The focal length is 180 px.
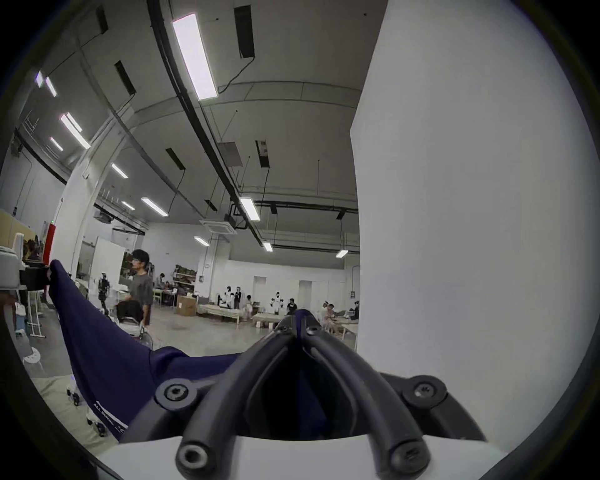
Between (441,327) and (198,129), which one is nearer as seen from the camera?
(441,327)

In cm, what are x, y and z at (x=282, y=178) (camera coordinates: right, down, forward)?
(-61.5, -219.9, 602.2)

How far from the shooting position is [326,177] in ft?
18.96

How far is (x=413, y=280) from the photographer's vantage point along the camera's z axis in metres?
0.57

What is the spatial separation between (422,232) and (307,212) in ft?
25.96

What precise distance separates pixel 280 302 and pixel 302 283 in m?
1.45

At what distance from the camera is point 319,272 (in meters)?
8.96

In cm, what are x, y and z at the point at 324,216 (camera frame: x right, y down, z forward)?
(117.7, -117.6, 855.9)

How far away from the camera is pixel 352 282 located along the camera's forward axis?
29.201 ft

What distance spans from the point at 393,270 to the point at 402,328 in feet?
0.88

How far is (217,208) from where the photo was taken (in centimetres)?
831.5

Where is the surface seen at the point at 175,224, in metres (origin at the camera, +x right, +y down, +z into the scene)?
(-7.646, -0.966, 9.214)

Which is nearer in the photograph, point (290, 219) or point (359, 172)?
point (359, 172)

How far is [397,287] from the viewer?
2.223 feet

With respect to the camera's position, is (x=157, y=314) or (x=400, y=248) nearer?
(x=400, y=248)

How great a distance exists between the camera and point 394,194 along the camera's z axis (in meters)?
0.77

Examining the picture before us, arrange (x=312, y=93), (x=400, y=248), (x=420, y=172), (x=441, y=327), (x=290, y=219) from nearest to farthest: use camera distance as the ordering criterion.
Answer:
1. (x=441, y=327)
2. (x=420, y=172)
3. (x=400, y=248)
4. (x=312, y=93)
5. (x=290, y=219)

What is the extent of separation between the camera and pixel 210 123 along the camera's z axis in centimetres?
369.1

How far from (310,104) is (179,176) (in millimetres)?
5657

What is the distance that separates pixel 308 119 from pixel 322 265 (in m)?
6.94

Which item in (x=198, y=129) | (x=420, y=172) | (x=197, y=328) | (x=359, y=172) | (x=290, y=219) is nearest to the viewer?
(x=420, y=172)

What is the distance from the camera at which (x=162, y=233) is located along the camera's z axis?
8.93 m

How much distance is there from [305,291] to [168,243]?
8.53 metres
